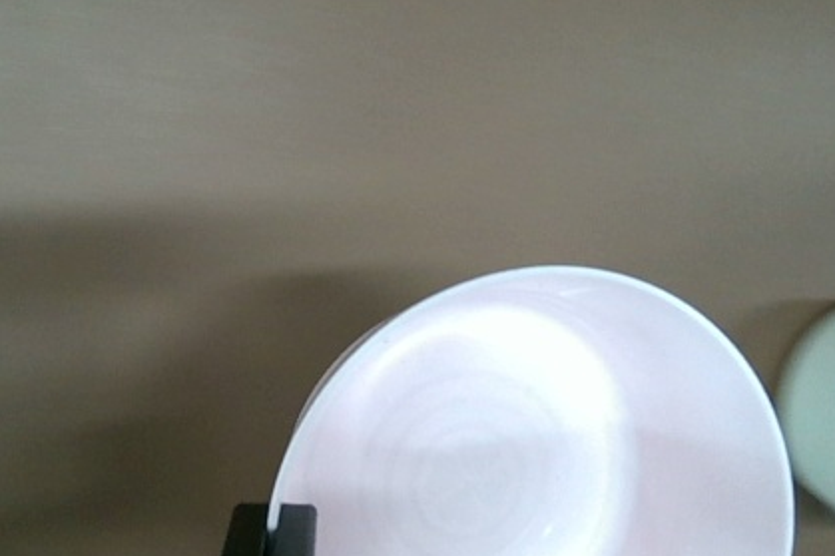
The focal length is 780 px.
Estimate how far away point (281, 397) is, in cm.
27.8
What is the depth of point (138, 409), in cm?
26.4
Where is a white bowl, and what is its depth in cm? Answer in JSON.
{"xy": [535, 469], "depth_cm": 19.8}
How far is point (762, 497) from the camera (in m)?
0.169
